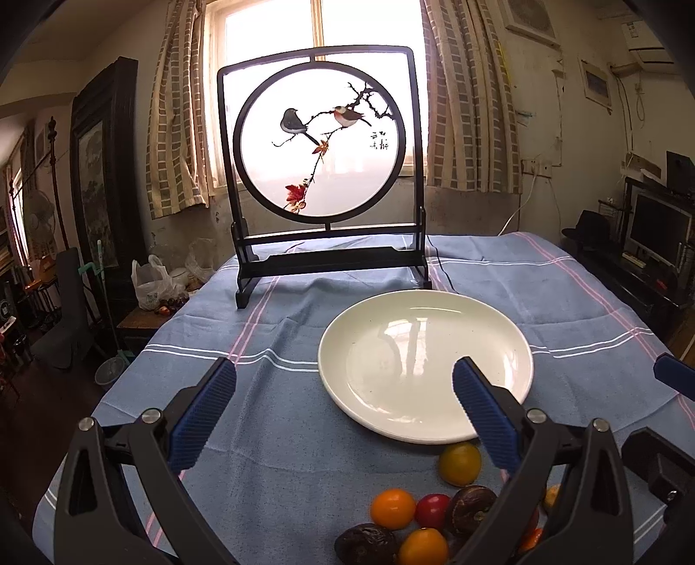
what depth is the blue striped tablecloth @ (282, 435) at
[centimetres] 22.8
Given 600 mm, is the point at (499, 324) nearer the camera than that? Yep.
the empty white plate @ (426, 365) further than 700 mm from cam Nope.
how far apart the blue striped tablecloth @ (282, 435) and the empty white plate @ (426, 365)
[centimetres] 17.9
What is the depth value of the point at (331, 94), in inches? 14.4
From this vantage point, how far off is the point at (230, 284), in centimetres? 52.9
